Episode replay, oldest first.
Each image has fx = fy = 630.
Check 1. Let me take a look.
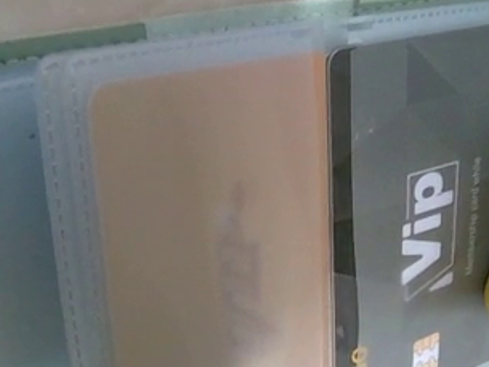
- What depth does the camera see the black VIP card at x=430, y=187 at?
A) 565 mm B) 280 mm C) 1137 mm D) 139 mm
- D
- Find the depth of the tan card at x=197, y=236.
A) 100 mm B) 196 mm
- A
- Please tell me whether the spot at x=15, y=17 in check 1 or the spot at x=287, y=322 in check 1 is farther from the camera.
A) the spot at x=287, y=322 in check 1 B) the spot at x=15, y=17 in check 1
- A
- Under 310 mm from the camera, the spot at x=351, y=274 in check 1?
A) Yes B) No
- A
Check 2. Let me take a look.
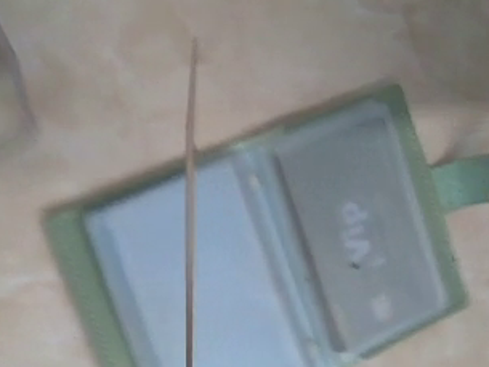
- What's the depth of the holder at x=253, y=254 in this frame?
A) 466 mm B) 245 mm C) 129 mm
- B
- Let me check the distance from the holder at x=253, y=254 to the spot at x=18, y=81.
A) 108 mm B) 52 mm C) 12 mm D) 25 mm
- A
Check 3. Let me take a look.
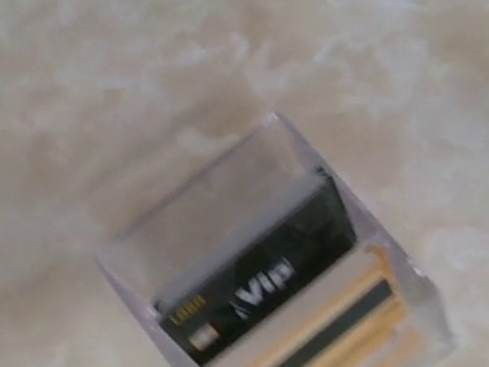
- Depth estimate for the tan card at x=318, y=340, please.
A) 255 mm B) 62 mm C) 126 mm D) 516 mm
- A
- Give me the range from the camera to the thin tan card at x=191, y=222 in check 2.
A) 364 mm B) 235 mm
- B
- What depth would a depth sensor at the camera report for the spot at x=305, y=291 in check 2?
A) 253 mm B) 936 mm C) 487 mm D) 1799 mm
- A
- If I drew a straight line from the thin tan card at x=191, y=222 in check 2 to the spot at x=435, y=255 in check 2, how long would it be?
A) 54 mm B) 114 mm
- B
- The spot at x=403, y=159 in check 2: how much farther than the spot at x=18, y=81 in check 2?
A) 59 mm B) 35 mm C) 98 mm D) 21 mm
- A
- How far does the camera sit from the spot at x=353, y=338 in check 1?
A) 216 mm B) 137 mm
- B
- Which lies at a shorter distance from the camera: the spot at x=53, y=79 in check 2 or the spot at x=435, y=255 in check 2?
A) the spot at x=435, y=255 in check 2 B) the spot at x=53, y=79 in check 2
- B
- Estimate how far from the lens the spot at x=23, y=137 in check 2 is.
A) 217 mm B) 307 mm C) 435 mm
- A
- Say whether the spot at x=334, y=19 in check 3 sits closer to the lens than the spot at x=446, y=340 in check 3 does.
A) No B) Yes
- A
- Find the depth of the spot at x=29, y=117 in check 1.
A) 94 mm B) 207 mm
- A
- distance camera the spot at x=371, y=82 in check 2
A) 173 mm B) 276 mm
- B
